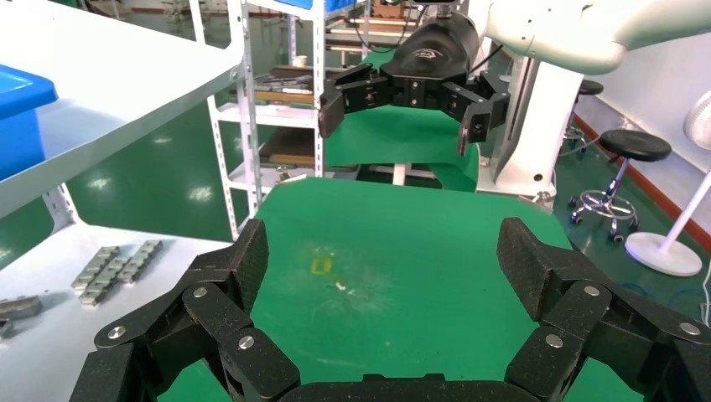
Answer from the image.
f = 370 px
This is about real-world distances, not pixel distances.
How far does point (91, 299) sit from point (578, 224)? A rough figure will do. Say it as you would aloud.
Eighty-nine inches.
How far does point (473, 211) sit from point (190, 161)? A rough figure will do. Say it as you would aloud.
Eighty-five inches.
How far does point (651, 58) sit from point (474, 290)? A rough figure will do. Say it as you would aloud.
One hundred thirteen inches.
